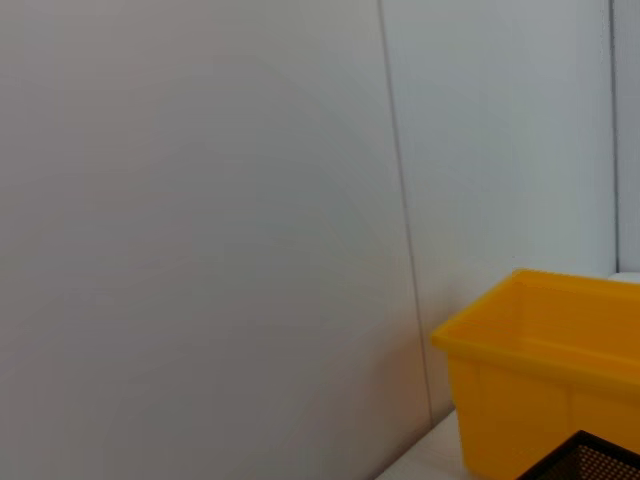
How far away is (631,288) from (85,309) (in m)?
0.378

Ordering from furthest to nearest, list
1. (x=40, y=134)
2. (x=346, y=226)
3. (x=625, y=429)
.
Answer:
(x=346, y=226) > (x=625, y=429) > (x=40, y=134)

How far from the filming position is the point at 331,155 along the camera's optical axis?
1.374 feet

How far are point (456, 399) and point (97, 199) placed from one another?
284 mm

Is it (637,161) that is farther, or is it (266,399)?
(637,161)

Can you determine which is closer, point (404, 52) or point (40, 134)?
point (40, 134)

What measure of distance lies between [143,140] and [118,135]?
1.4 centimetres

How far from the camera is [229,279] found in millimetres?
369

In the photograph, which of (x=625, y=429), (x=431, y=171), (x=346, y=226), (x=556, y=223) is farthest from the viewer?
(x=556, y=223)

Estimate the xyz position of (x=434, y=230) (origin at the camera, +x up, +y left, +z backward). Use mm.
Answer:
(10, -102, -510)

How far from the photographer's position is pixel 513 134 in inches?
22.87

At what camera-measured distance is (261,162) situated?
37.7 cm

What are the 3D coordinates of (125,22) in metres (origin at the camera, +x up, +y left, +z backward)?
(0.111, 0.094, -0.309)

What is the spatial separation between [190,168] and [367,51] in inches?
6.67

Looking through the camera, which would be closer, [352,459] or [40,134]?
[40,134]

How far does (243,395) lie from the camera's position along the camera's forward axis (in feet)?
1.267

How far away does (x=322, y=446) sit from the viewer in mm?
441

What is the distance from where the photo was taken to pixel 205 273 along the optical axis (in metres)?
0.357

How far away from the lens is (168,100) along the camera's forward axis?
12.96 inches

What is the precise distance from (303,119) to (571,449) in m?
0.248

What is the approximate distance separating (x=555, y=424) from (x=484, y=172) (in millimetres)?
243

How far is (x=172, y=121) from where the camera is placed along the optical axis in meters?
0.332

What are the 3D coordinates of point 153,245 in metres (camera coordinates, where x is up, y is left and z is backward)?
(-0.002, 0.086, -0.331)
